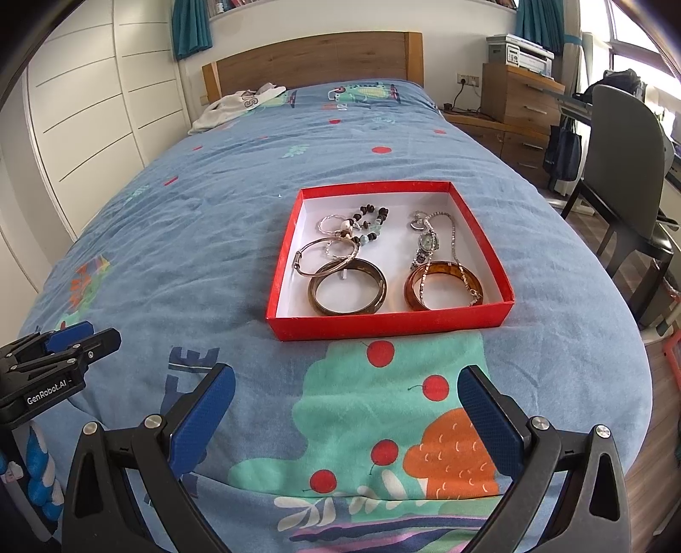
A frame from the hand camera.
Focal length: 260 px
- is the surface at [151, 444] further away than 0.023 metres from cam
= Yes.
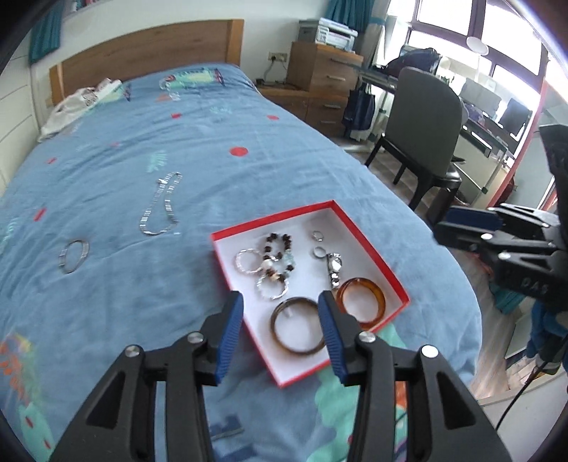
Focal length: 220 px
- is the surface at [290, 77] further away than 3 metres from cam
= No.
